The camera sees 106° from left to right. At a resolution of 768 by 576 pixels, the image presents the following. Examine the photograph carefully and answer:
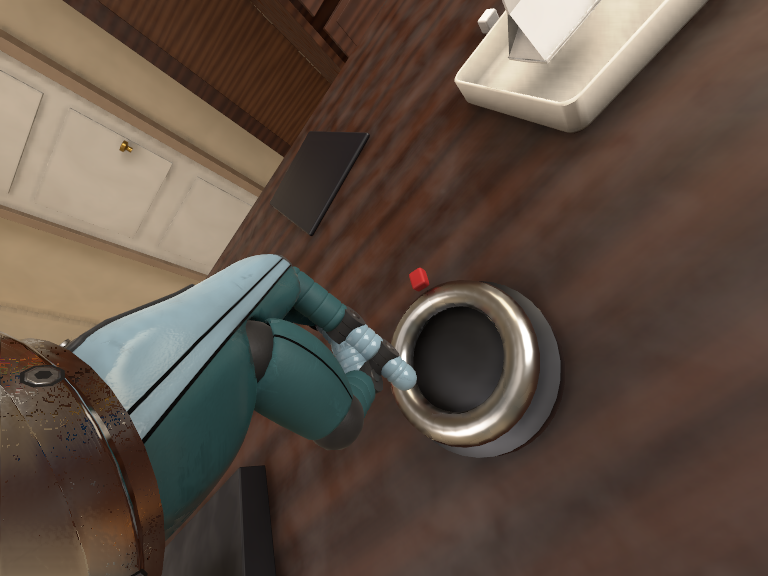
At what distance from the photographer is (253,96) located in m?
1.923

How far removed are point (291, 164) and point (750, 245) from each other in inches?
24.57

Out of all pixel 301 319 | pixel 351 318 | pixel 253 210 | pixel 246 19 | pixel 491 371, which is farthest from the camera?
pixel 246 19

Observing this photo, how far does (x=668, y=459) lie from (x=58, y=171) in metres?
2.760

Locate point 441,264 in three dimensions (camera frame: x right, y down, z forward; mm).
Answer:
(50, -20, 252)

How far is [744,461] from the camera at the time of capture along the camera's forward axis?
115 millimetres

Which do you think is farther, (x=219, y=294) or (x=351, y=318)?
(x=351, y=318)

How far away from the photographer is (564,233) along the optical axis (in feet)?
0.627

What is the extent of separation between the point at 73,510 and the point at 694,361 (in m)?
0.204

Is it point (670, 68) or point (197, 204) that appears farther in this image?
point (197, 204)

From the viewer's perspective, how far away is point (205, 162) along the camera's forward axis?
6.544 ft

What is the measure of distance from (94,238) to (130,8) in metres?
1.411

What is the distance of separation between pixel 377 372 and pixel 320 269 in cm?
27.9

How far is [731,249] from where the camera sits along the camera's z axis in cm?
13.7

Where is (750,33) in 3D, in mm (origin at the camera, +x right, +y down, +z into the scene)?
(202, -140, 160)

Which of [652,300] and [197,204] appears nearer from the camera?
[652,300]

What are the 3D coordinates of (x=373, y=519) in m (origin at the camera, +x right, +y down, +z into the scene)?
(-0.008, 0.170, 0.214)

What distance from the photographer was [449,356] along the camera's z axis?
0.197m

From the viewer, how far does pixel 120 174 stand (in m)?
1.878

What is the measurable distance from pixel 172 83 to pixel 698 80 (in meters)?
2.491

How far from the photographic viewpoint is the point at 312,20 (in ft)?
5.803

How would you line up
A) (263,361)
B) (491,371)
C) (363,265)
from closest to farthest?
(263,361) < (491,371) < (363,265)

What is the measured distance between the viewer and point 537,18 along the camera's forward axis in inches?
7.84
